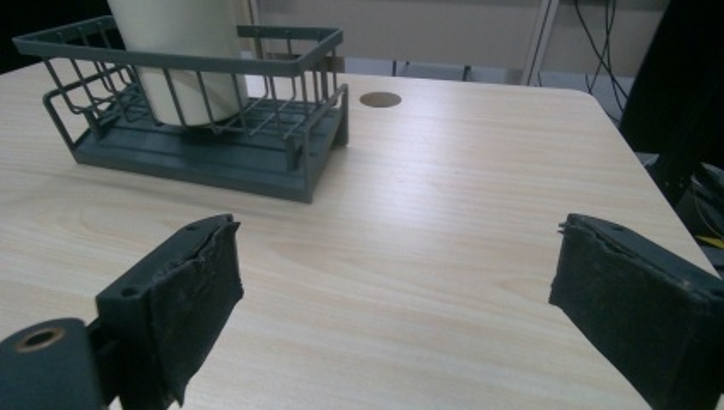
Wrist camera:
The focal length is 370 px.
How far is the basket located at (205, 146) away from the disc located at (381, 99) (millimetres)?
about 215 mm

How far is pixel (195, 284) away from pixel (82, 294) (millimetres)?
about 199 mm

How far is pixel (233, 122) away from pixel (286, 233) (millimetres)?
about 115 mm

How far is pixel (482, 122) away from pixel (50, 130) (millimetres)?
about 454 mm

How far is the disc located at (381, 99) from where the picture was taken (millimetres)?
about 442 mm

